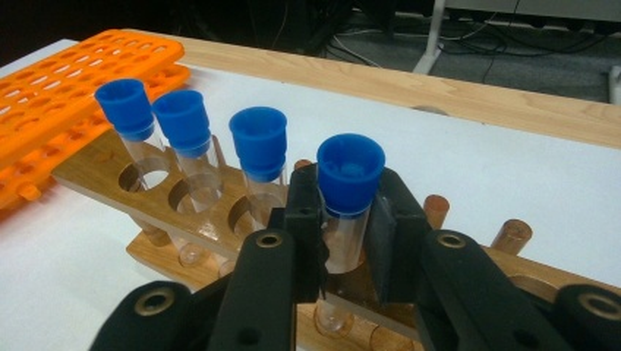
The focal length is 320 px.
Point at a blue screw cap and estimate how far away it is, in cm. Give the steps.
Pixel: (122, 98)
Edges: (116, 81), (136, 141)
Size in pixels = sqrt((136 - 116)^2 + (141 - 81)^2) = 63 px
Actual size ≈ 2.2 cm
Distance = focal length * actual size / size in pixels = 320 * 2.2 / 63 = 11.2 cm
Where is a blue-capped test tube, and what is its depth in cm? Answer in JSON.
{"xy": [257, 125], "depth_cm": 8.3}
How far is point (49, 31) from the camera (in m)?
1.019
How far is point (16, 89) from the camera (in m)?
0.290
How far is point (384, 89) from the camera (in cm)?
35.2
